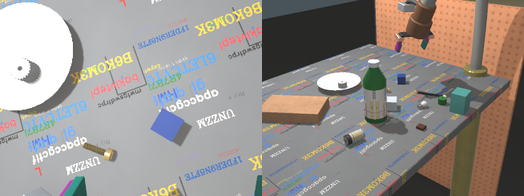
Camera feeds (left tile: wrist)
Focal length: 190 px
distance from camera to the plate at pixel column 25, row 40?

31.1 centimeters.

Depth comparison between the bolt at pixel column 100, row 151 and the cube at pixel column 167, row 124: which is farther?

The bolt.

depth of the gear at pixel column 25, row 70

27.9 centimeters.

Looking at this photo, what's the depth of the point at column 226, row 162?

22.0 centimeters.

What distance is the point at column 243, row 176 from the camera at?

21.3 centimeters.

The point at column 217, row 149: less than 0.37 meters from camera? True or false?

True.

